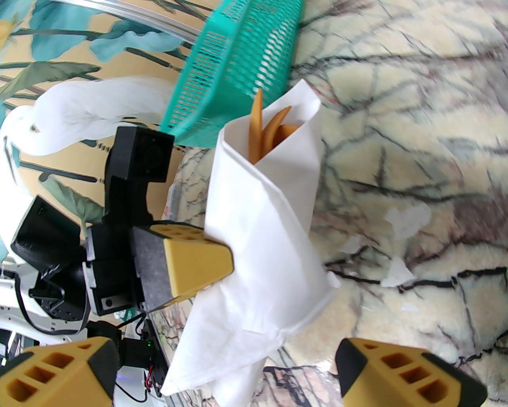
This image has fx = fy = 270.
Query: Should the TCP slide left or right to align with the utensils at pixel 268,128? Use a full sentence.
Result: Compared with the jaws, the utensils at pixel 268,128 is off to the right.
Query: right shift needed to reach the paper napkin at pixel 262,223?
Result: Yes.
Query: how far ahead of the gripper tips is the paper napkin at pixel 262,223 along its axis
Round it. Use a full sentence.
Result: Along the gripper's pointing direction, the paper napkin at pixel 262,223 lies ahead of the fingertips by 2 in.
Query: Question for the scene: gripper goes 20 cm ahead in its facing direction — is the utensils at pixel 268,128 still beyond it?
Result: No.
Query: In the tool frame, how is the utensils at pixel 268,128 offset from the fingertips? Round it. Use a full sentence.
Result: In the gripper's frame, the offset from the fingertips to the utensils at pixel 268,128 is 1 in to the right, 2 in up and 4 in forward.
